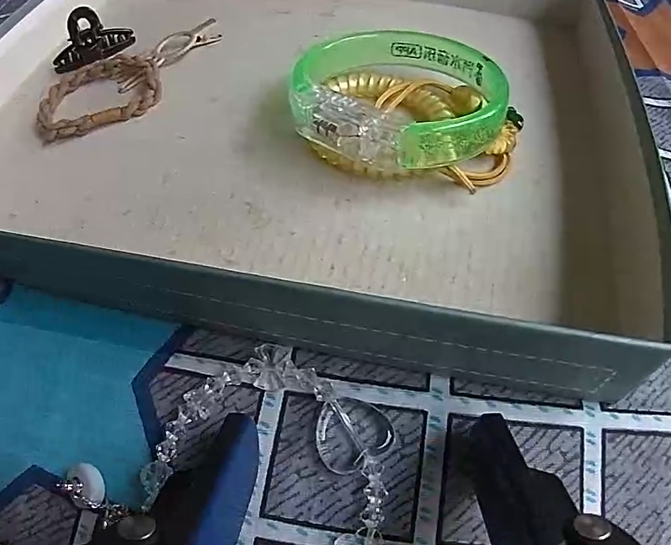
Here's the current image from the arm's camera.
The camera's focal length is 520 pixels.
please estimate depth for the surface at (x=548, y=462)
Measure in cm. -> 11.8 cm.
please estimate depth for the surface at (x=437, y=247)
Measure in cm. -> 15.4 cm.
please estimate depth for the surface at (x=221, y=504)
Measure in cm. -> 8.8 cm.
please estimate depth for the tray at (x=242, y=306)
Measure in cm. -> 12.2 cm.
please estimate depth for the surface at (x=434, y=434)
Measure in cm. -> 12.4 cm.
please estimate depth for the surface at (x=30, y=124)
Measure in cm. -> 20.3 cm.
